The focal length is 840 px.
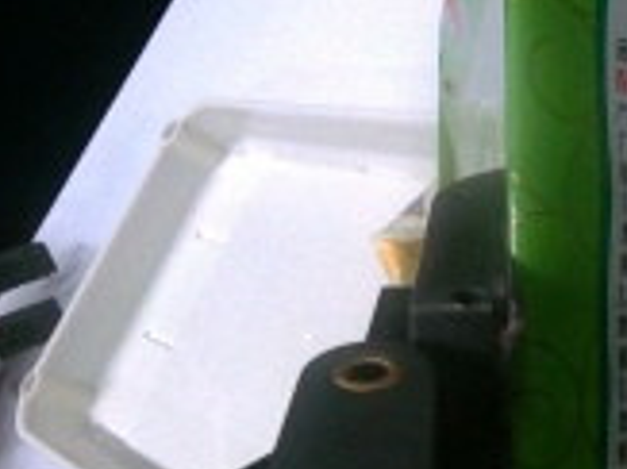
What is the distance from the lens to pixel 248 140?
523 millimetres

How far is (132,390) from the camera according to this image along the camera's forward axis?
498mm

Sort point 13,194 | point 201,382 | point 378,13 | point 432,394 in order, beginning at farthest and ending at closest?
point 13,194, point 378,13, point 201,382, point 432,394

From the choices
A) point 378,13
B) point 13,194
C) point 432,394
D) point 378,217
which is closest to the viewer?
point 432,394

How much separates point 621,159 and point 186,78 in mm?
580

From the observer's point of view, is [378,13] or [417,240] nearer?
[417,240]

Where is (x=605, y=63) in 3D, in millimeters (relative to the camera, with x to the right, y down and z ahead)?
(30, -18, 82)

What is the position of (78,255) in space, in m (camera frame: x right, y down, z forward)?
(-0.156, 0.014, 0.625)

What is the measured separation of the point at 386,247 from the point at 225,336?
0.801ft

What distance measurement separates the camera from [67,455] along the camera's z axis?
1.512ft

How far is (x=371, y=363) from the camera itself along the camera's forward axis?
0.07m

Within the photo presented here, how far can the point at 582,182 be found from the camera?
8.2 cm

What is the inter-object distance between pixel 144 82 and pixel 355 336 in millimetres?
373

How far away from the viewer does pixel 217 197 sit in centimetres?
52.7

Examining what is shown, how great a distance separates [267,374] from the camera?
0.42 m

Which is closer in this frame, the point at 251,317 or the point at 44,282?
the point at 251,317

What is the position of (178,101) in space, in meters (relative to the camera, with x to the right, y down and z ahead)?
(-0.092, -0.096, 0.631)

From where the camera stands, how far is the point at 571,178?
0.270 ft

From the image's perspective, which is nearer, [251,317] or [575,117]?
[575,117]

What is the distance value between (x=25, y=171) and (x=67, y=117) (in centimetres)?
9.8

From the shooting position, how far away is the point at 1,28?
124.9cm

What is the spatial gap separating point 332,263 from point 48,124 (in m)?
0.97
